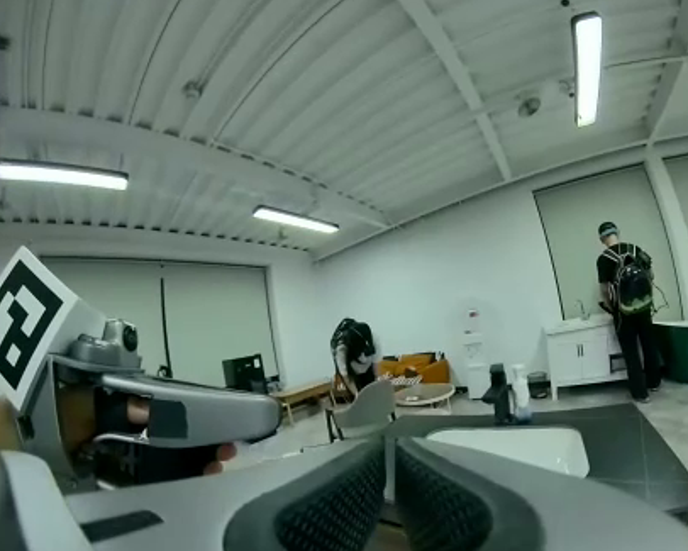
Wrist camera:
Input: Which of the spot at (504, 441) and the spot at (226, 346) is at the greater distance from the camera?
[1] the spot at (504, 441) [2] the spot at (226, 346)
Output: [2]
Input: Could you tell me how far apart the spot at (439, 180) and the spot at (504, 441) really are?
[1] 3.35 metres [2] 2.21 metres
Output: [1]
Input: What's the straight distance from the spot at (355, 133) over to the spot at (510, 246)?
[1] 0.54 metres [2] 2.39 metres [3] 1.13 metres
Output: [2]
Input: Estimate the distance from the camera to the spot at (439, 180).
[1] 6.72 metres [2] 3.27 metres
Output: [2]
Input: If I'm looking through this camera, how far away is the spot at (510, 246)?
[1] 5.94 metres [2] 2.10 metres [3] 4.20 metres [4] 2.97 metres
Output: [4]
